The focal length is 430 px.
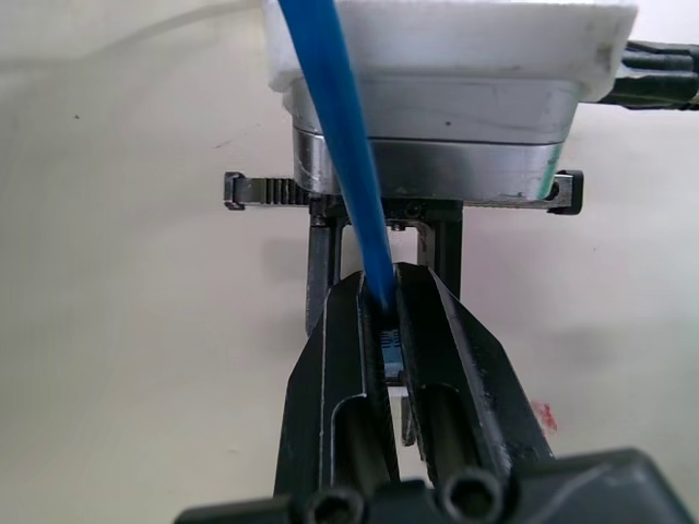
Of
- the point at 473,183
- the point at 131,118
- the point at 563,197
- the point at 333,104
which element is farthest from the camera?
the point at 131,118

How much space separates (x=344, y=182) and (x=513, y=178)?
0.04 m

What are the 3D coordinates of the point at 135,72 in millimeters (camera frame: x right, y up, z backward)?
(-89, 81, -183)

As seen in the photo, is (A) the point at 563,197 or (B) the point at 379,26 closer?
(B) the point at 379,26

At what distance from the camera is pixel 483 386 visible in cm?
6.2

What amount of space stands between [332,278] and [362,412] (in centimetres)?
5.4

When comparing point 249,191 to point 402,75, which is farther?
point 249,191

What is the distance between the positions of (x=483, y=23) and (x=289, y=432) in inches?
2.63

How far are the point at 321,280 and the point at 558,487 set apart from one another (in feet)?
0.24

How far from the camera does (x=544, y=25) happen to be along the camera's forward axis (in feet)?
0.21

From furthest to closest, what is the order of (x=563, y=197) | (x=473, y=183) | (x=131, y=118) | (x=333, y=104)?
(x=131, y=118) → (x=563, y=197) → (x=473, y=183) → (x=333, y=104)

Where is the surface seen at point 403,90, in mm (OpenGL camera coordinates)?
(10, 28, -71)

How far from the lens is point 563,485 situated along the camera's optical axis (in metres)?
0.05

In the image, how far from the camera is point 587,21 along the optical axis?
6.3 centimetres

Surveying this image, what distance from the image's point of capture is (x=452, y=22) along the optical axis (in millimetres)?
64

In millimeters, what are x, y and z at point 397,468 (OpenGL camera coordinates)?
(8, -32, -67)

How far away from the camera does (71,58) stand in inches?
7.21

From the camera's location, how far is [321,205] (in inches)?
4.33

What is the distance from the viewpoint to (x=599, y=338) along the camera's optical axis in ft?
0.53

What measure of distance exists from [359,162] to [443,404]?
38 mm

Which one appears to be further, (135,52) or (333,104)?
(135,52)

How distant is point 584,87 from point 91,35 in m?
0.20

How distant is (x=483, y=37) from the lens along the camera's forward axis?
6.5 centimetres
